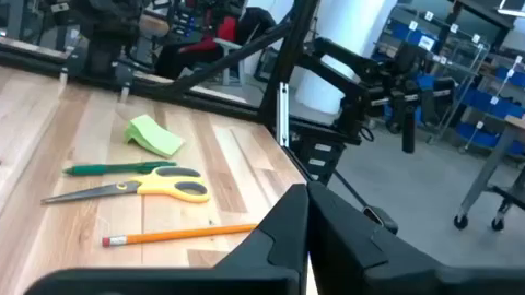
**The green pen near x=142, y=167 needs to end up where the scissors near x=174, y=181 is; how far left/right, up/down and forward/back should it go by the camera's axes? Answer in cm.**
4.3 centimeters to the right, 1.8 centimeters down, 0.3 centimeters back.

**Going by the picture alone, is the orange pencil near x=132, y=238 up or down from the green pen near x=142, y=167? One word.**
Down.

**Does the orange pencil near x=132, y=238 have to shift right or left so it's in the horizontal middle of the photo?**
Right.

